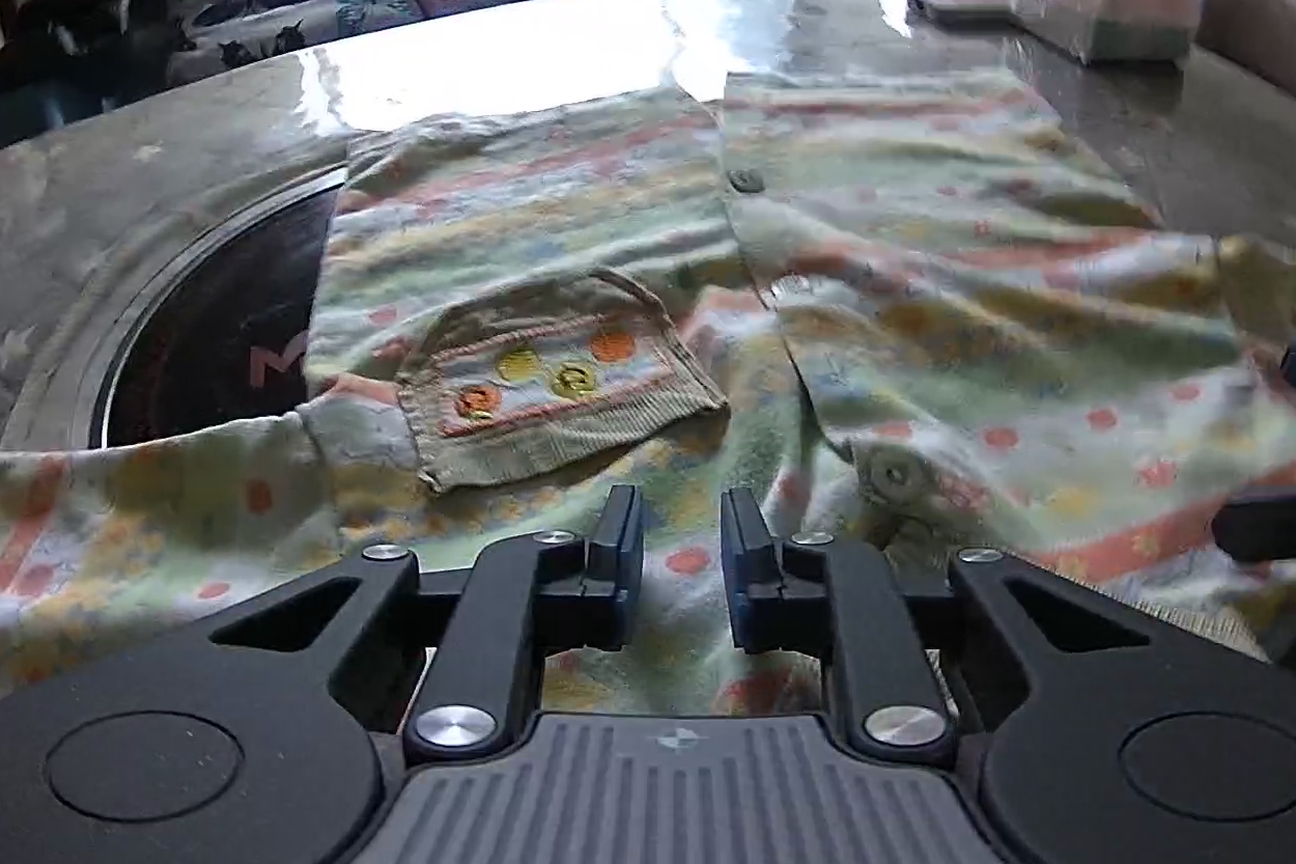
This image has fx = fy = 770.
Question: To avoid crossing, the arm entering from the image's left edge should take which object, the pocket or the round dark inset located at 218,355?
Answer: the round dark inset

Question: Is the pocket's center x pixel coordinate greater than the round dark inset's?
Answer: yes

Question: If the fleecy garment located at 944,335 were pushed a little toward the right edge of the frame, would it get farther from the centre?
Answer: yes

